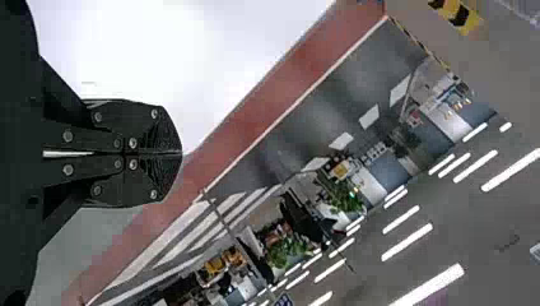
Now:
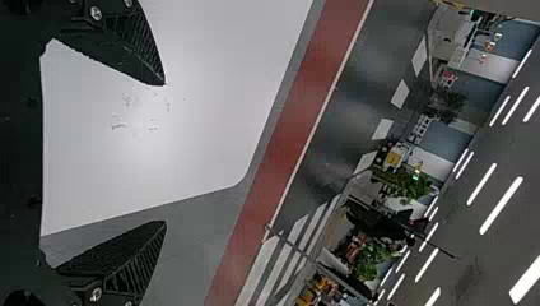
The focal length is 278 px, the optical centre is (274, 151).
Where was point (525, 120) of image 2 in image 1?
[455, 180]
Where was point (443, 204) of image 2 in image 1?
[365, 225]
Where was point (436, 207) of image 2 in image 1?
[358, 225]
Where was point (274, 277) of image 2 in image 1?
[192, 237]
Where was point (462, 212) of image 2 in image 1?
[376, 237]
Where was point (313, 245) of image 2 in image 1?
[239, 221]
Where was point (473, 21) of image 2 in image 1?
[454, 79]
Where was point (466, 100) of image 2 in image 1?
[421, 143]
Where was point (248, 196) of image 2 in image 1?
[195, 157]
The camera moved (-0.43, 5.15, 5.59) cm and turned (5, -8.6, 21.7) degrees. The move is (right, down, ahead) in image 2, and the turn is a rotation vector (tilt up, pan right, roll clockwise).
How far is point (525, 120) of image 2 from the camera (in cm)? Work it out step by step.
In image 1: (455, 180)
Lens distortion: small
With the camera's turn undone = (455, 180) rotated by (-5, 8.6, -21.7) degrees = (523, 123)
Disparity in y = 123 - 120 = 3 px, too small to triangulate
Depth ≈ 669.8 cm
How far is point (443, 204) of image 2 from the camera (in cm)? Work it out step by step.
In image 1: (365, 225)
Lens distortion: small
With the camera's turn undone = (365, 225) rotated by (-5, 8.6, -21.7) degrees = (444, 206)
Disparity in y = 206 - 204 = 2 px, too small to triangulate
Depth ≈ 1026.2 cm
